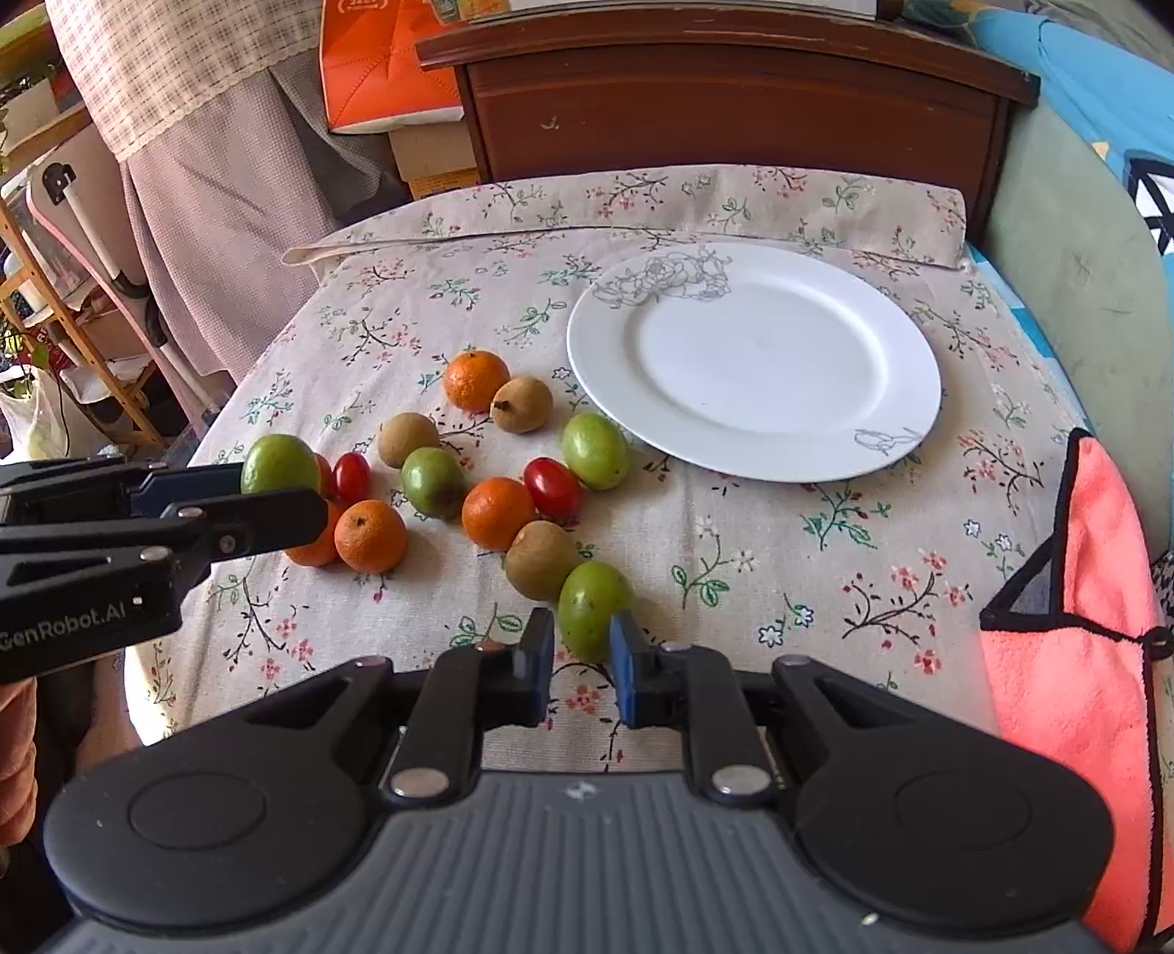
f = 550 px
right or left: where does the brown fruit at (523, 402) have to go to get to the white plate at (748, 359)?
right

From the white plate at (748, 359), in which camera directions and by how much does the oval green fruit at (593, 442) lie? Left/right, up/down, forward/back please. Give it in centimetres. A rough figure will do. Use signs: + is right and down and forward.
[-8, +5, -5]

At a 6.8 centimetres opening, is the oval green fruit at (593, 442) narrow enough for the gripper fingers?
Yes.

